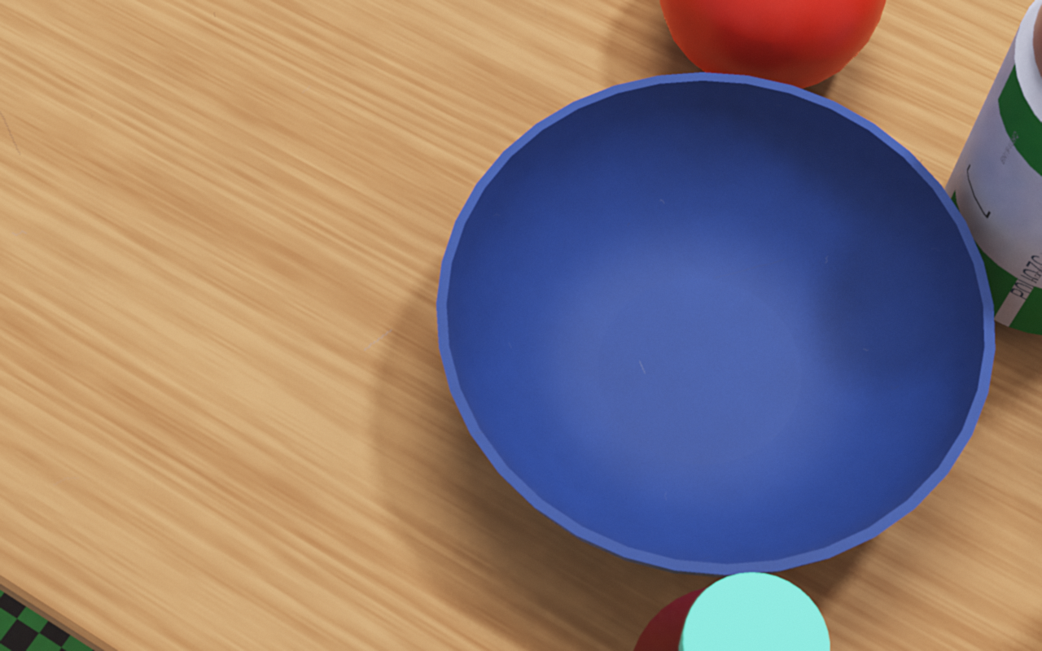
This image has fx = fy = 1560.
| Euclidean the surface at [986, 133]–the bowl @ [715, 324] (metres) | 0.103 |
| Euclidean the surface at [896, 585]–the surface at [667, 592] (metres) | 0.069 |
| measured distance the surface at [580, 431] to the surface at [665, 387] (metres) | 0.031 |
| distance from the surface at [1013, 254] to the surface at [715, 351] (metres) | 0.096 |
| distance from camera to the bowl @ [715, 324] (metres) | 0.503 |
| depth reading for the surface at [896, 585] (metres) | 0.469 |
